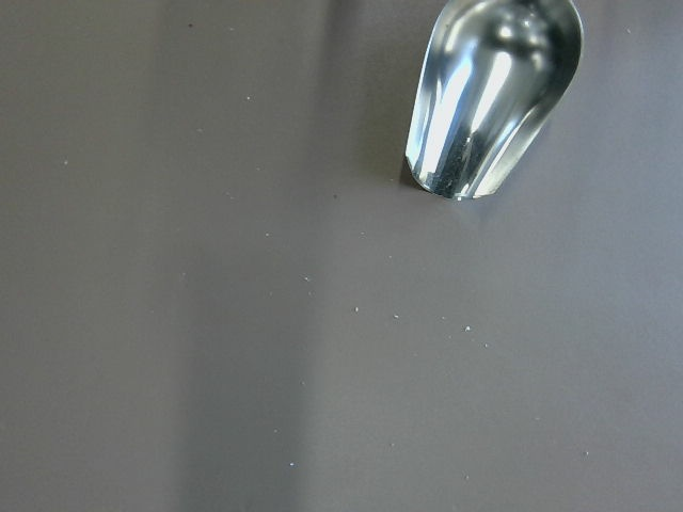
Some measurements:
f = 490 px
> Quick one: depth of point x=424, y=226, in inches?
14.1 in
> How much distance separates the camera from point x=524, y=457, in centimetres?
35.3 cm
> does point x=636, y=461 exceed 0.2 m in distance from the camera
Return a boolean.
true
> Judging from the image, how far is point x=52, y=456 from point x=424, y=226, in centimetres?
32.1 cm
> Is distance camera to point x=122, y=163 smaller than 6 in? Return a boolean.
false
